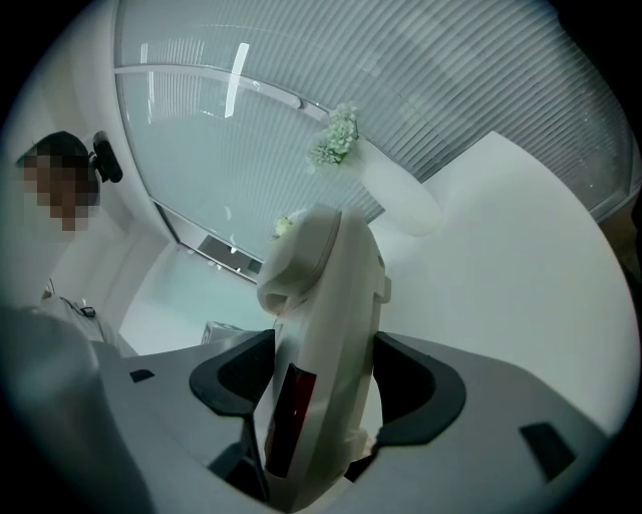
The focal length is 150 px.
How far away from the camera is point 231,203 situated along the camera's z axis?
0.729 m

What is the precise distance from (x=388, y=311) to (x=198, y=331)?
204.2 centimetres

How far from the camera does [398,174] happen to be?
0.769ft

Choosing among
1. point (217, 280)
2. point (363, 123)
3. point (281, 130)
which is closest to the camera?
point (363, 123)

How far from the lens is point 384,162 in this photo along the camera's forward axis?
0.227 metres

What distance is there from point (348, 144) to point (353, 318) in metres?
0.208

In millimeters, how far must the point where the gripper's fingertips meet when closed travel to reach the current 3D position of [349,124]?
239

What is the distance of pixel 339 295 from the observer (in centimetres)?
7.8

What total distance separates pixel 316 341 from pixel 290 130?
1.860 feet

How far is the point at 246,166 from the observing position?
0.538 m

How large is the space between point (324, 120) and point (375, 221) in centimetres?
36.0

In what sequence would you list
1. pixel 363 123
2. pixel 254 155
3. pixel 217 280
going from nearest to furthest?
pixel 363 123, pixel 254 155, pixel 217 280

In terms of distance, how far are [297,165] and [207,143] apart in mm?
427

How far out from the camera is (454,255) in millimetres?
210

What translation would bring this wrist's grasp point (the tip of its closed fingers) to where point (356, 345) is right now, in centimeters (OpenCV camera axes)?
(2.7, -0.1, -2.9)

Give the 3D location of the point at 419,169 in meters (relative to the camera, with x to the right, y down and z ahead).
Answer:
(0.307, -0.267, 0.386)

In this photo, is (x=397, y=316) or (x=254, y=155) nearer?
(x=397, y=316)

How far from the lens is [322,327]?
0.241ft

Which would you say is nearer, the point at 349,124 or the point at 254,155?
the point at 349,124

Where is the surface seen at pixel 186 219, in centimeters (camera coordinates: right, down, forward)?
(-106.9, -28.1, 94.8)

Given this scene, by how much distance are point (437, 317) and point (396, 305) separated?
0.093 m

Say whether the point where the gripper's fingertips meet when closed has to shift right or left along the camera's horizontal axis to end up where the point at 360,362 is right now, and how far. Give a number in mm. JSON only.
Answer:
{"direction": "right", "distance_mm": 31}

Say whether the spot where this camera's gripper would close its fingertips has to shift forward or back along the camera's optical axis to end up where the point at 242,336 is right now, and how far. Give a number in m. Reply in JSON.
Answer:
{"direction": "back", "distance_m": 0.027}

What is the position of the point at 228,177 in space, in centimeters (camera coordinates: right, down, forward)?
(-43.3, -36.2, 59.6)

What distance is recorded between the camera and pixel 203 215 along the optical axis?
0.870 m

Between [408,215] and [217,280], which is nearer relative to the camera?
[408,215]

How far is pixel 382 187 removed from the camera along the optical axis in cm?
24.9
